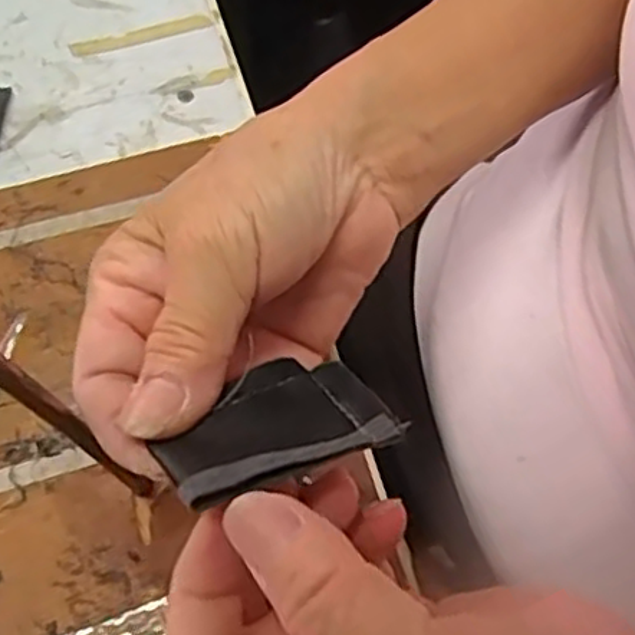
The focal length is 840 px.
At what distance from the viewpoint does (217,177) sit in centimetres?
22.5

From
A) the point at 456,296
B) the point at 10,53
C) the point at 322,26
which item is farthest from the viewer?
the point at 322,26

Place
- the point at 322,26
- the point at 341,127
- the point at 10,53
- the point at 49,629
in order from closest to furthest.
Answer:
the point at 341,127
the point at 49,629
the point at 10,53
the point at 322,26

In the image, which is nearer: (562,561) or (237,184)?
(237,184)

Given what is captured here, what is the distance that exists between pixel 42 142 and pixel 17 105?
0.03 metres

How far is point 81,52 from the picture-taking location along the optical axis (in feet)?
1.43

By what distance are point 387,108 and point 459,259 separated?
0.15 meters

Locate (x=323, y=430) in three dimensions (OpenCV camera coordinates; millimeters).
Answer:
(2, 27, 205)

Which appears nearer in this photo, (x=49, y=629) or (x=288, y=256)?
(x=288, y=256)

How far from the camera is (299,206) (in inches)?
8.86

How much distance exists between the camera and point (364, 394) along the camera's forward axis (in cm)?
21.5

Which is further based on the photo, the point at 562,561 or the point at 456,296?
the point at 456,296

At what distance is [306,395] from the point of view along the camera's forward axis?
0.22 m

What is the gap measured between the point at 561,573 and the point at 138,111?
288mm

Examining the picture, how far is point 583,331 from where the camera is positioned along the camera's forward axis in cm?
32.1

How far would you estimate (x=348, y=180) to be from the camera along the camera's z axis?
0.24m

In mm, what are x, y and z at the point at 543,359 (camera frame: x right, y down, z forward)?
(90, 16, 338)

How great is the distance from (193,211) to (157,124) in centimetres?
21.6

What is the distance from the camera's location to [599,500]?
305mm

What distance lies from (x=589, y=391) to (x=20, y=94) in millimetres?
309

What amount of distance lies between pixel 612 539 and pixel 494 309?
0.352ft

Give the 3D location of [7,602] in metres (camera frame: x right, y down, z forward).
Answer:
(-0.117, 0.107, 0.326)

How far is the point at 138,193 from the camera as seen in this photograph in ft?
1.28
